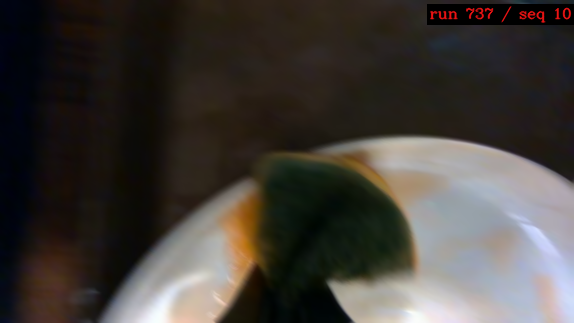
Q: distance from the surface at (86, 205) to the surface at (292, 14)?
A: It's about 9.1 centimeters.
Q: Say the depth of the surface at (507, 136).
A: I'd say 10.7 centimeters.
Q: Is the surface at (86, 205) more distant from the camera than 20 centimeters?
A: No
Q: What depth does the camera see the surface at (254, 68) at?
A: It's roughly 9.4 centimeters from the lens.
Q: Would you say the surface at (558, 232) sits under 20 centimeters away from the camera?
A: Yes
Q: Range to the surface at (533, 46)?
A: 10.4 centimeters or so.
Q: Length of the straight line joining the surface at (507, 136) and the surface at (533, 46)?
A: approx 3.3 centimeters
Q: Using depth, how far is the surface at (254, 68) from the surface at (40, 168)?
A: I get 7.4 centimeters.
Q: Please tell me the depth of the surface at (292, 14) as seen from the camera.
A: 9.4 centimeters from the camera.
